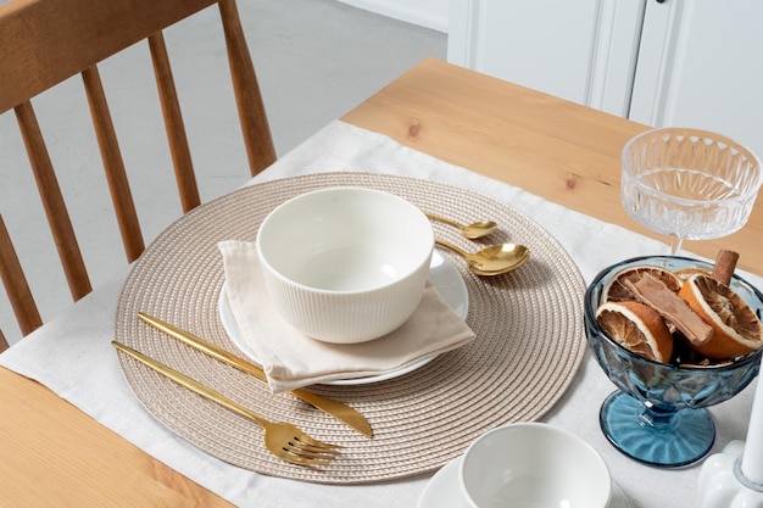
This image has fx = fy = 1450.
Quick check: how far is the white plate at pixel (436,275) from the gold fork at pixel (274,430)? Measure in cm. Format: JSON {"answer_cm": 21.8}
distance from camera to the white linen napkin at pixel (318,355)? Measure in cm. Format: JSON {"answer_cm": 111.6}
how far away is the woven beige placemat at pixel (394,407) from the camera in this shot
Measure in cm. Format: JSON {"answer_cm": 110.0}
